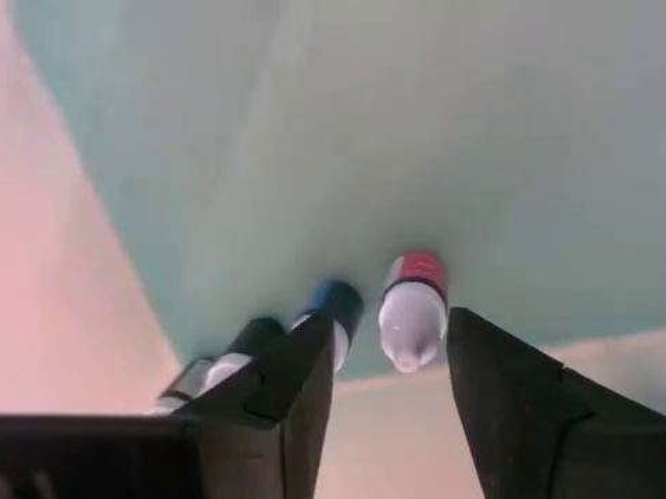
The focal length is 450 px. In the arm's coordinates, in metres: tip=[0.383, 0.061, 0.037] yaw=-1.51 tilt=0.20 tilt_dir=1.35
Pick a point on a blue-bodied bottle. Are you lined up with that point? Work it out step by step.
Blue-bodied bottle: at (343, 301)
Where the gripper would land: (395, 323)
Offset right in the picture ≈ -0.019 m
Offset up in the picture ≈ -0.007 m, after correcting for the viewing angle (in raw pixels, the point is above the landing spot)
Picture right, in the arm's axes = (cos(yaw), sin(yaw)) = (cos(-1.51), sin(-1.51)) = (0.061, -0.998)
Picture up, in the arm's axes = (-sin(yaw), cos(yaw)) = (0.998, 0.061)
Move = offset right · picture right + offset up · picture up = -0.019 · (0.061, -0.998) + (-0.007) · (0.998, 0.061) = (-0.008, 0.019) m
Goal = tip + move = (0.383, 0.061) + (-0.008, 0.019) = (0.375, 0.080) m
Length of the move = √((-0.008)² + 0.019²) = 0.021 m
Lined up (within 0.02 m)? 0.021 ≥ 0.02, so no
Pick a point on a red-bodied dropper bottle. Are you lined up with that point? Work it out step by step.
Red-bodied dropper bottle: at (414, 308)
Where the gripper would land: (395, 323)
Offset right in the picture ≈ 0.004 m
Offset up in the picture ≈ 0.003 m
Picture right, in the arm's axes = (cos(yaw), sin(yaw)) = (cos(-1.51), sin(-1.51)) = (0.061, -0.998)
Picture up, in the arm's axes = (-sin(yaw), cos(yaw)) = (0.998, 0.061)
Move = offset right · picture right + offset up · picture up = 0.004 · (0.061, -0.998) + 0.003 · (0.998, 0.061) = (0.003, -0.004) m
Goal = tip + move = (0.383, 0.061) + (0.003, -0.004) = (0.386, 0.057) m
Length of the move = √(0.003² + (-0.004)²) = 0.005 m
Lined up (within 0.02 m)? 0.005 < 0.02, so yes
